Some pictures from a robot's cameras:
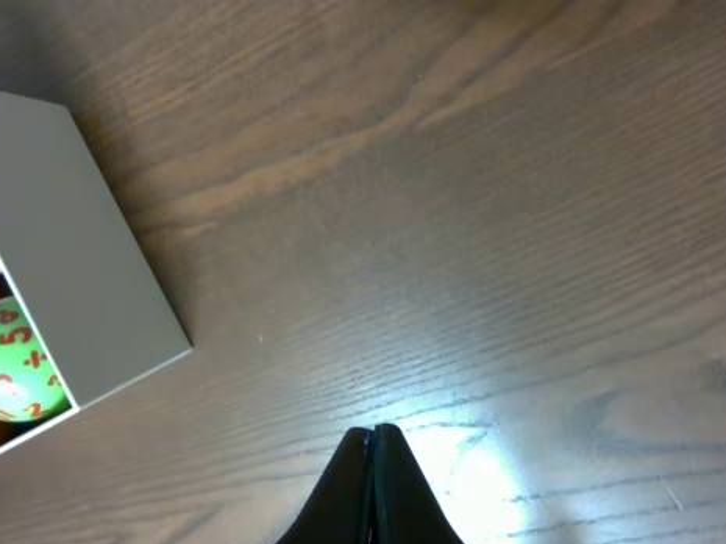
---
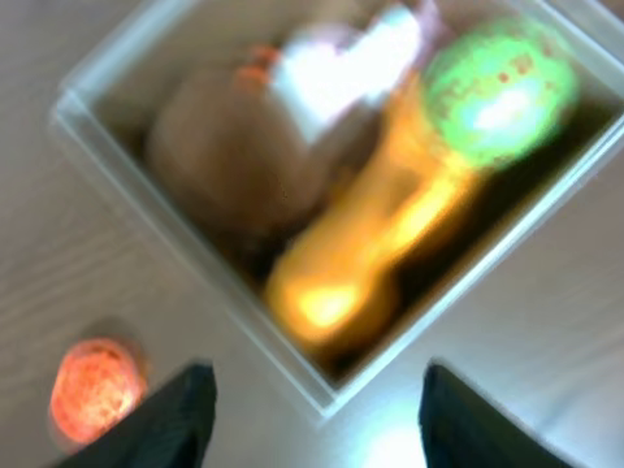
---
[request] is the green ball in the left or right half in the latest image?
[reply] Right
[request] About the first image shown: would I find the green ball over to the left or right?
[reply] Left
